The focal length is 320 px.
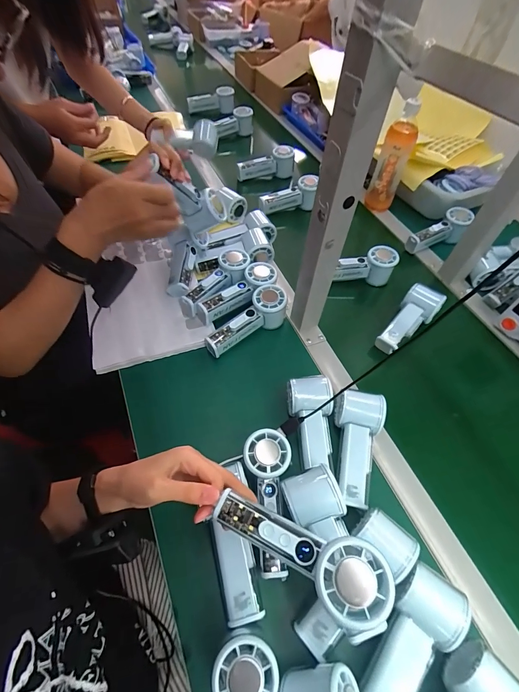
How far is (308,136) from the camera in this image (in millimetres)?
1168

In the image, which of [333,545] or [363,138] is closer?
[333,545]

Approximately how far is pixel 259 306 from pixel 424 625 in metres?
0.436

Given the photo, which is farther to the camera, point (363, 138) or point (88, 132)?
point (88, 132)

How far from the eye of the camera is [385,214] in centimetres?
83.1

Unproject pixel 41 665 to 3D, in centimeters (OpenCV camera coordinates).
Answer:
(-16.3, 23.9, 24.2)

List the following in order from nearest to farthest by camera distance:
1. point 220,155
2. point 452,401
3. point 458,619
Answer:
1. point 458,619
2. point 452,401
3. point 220,155

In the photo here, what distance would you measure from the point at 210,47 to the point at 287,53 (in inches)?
27.92

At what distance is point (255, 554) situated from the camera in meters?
0.364

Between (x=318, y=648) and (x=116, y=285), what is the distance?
475 mm

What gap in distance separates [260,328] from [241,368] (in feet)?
0.252

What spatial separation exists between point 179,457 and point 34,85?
810mm

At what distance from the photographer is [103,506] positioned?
340mm

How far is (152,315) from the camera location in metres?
0.548

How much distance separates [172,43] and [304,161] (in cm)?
102.8

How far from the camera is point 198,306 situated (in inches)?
21.08

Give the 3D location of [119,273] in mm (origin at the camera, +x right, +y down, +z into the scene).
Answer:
(-193, -100, 446)

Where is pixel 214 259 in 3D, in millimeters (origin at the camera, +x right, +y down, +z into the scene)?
(-89, -170, 633)

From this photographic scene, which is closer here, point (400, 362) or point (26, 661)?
point (26, 661)

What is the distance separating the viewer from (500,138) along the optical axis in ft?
2.514

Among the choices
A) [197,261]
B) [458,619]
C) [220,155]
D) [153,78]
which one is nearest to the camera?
[458,619]

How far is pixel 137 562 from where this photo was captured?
19.80 inches

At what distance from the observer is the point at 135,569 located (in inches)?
19.56
